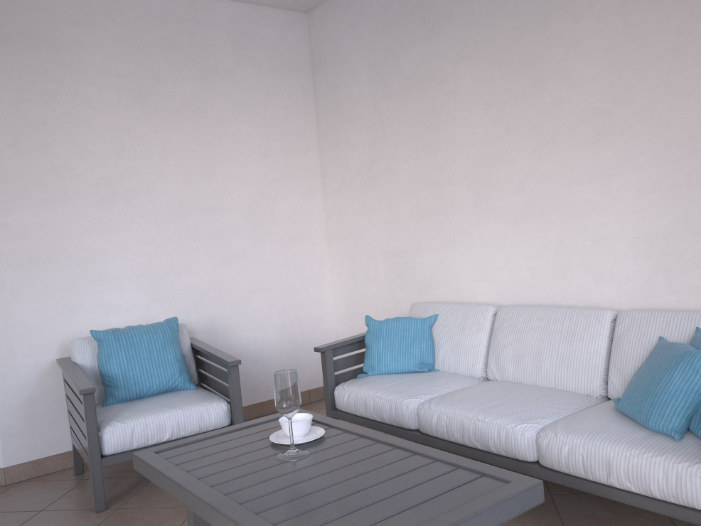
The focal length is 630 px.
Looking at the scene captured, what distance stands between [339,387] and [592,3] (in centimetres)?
228

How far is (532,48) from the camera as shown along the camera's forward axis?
319cm

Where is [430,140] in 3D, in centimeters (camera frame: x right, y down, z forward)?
(49, -74, 383)

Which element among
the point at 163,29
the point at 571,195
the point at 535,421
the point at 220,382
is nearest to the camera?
the point at 535,421

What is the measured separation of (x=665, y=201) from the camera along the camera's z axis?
107 inches

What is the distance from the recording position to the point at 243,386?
14.3 feet

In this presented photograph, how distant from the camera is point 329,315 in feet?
15.7

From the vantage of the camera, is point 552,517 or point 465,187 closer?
point 552,517

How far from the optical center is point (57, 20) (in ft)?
12.1

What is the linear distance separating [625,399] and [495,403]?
0.56m

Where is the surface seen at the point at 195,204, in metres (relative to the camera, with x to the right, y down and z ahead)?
(-1.03, -0.39, 4.17)

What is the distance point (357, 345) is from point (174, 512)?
132cm

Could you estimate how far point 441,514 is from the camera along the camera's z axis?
157 centimetres

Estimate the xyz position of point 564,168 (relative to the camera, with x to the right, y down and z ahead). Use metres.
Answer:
(1.06, -0.47, 3.10)

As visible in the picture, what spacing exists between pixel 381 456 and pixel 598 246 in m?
1.61

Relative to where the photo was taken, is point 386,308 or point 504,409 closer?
point 504,409

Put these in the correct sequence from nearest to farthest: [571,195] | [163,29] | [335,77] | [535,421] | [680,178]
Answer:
[535,421]
[680,178]
[571,195]
[163,29]
[335,77]

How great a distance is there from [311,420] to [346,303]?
2.42 m

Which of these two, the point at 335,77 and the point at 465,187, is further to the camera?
the point at 335,77

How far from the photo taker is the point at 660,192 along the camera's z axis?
2734mm

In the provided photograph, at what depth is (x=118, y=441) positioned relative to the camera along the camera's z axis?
304 centimetres

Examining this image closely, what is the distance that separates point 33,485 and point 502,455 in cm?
255

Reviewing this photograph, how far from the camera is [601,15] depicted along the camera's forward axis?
2875mm
